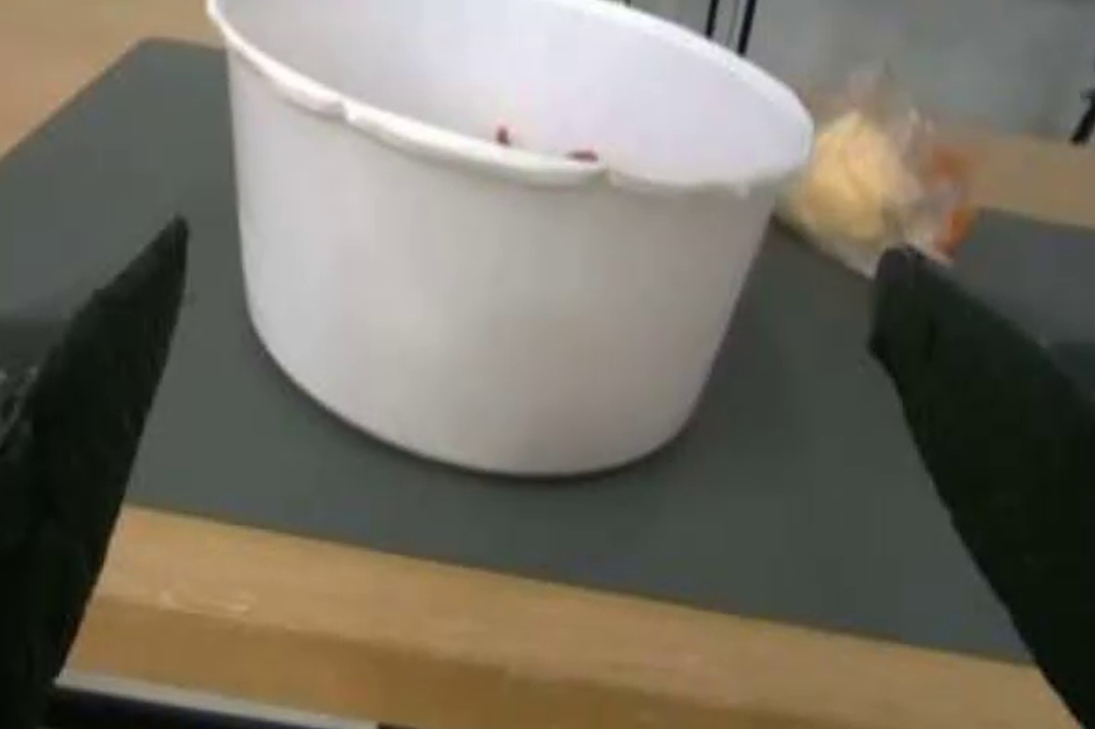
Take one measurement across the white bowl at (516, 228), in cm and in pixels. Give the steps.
Physical size ≈ 17.1 cm
Opposite edges: (235, 141), (737, 297)
Size in the image = √((737 - 235)² + (297 - 141)²) = 526 px
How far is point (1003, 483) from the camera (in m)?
0.102
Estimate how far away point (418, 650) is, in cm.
24.3
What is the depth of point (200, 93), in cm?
53.7
